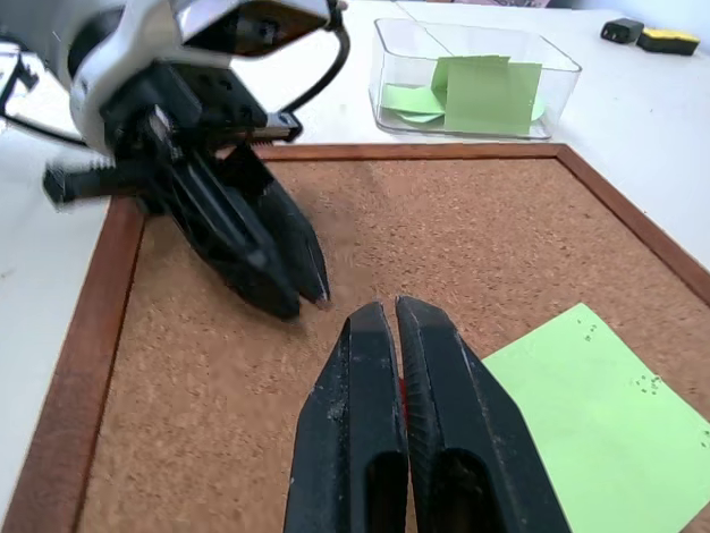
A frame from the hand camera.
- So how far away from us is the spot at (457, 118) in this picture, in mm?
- 333 mm
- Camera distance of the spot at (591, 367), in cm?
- 17.8 cm
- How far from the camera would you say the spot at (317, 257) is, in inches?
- 6.8 in
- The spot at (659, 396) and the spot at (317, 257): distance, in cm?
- 14.3 cm
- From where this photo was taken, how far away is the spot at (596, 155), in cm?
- 33.3 cm
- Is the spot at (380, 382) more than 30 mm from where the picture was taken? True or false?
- true
